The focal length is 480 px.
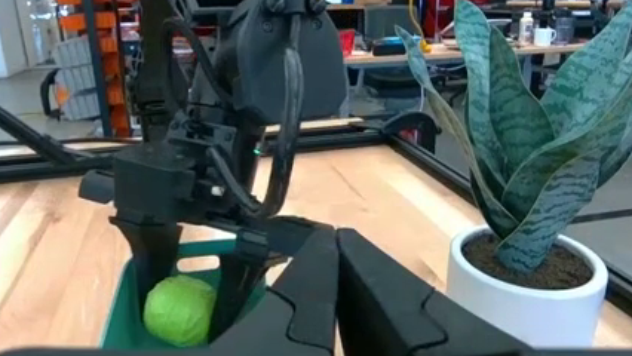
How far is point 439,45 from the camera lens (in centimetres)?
280.4

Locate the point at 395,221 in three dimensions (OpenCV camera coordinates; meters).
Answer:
(0.086, 0.048, 0.538)

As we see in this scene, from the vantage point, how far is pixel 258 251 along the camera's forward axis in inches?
11.59

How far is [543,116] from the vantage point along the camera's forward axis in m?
0.298

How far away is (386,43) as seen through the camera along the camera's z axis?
101.53 inches

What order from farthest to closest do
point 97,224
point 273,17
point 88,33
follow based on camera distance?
point 88,33, point 97,224, point 273,17

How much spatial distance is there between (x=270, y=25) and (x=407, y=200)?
1.249 feet

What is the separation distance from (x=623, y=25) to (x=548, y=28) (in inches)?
112.61

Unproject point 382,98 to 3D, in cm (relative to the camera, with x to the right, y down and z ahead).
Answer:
(42.9, -52.4, 319.1)

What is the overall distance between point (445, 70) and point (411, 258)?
2.607m

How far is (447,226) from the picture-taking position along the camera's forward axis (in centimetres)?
52.6

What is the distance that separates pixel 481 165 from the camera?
31.2 cm

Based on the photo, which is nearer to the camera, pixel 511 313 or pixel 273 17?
pixel 273 17

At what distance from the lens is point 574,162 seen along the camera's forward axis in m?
0.271

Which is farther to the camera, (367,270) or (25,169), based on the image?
(25,169)

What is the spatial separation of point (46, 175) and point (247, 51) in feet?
1.853

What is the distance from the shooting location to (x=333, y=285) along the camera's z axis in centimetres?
7.7

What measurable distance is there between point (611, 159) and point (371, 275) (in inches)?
10.15

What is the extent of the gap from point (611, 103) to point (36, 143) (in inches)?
27.29

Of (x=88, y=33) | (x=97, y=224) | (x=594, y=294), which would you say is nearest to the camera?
(x=594, y=294)

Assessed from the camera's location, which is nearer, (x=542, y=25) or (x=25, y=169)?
(x=25, y=169)

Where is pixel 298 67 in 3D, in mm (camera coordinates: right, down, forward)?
(-9, -56, 243)

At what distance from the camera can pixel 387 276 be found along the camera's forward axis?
0.080 metres
